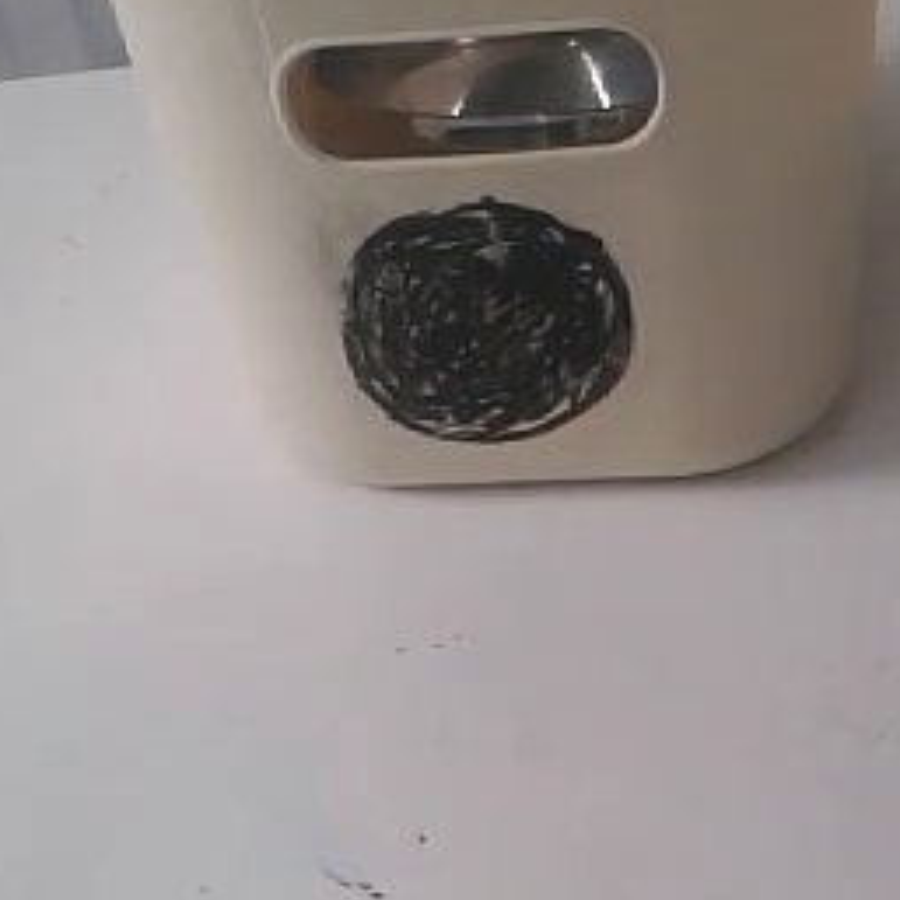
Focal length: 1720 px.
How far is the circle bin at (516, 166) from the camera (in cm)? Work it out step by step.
True span ~ 15.4 cm
Edges: (180, 178), (863, 178)
Apparent span = 863 - 180 = 683 px
Distance from the camera = focal length * true span / apparent span = 1720 * 15.4 / 683 = 38.8 cm
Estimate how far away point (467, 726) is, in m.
0.36
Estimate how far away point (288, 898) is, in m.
0.33
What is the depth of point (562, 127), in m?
0.37
